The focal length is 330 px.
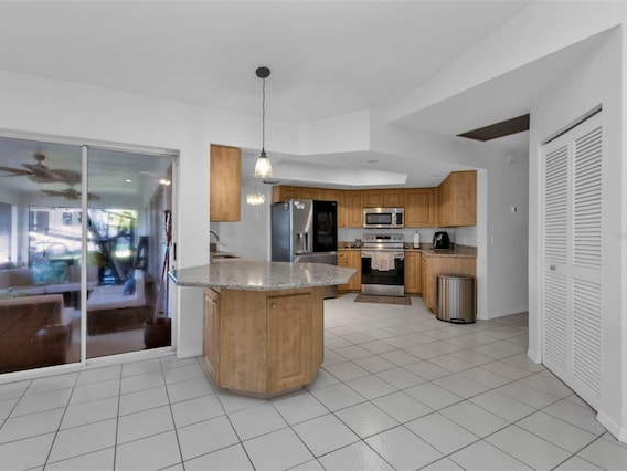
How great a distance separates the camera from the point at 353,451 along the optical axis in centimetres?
186

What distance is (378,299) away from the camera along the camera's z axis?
621 cm

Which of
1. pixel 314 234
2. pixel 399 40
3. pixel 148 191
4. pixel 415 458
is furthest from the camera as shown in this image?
pixel 314 234

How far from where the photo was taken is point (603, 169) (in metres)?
2.17

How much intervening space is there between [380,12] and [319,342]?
2423 millimetres

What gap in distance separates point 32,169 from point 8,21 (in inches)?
49.7

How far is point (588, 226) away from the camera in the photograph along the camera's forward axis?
8.05 feet

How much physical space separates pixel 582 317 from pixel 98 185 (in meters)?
4.25

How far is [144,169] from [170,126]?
0.54m

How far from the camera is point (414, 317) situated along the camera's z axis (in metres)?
4.89

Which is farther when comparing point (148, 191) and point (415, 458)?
point (148, 191)

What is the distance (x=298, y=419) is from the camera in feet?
7.16

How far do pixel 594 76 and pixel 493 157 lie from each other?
282cm

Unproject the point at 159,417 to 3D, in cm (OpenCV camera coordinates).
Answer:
(-105, 123, 218)

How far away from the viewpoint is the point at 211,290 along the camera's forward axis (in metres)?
2.71

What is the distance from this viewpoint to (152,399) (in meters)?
2.42

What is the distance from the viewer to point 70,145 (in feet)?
9.67

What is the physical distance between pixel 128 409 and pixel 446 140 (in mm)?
4450

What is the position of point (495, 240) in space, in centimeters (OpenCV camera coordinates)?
(263, 7, 490)

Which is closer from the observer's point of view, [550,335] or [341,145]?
[550,335]

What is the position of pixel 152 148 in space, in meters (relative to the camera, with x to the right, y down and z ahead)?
(-1.64, -0.88, 3.27)

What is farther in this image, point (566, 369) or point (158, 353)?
point (158, 353)

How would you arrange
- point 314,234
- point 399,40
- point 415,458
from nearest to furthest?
1. point 415,458
2. point 399,40
3. point 314,234
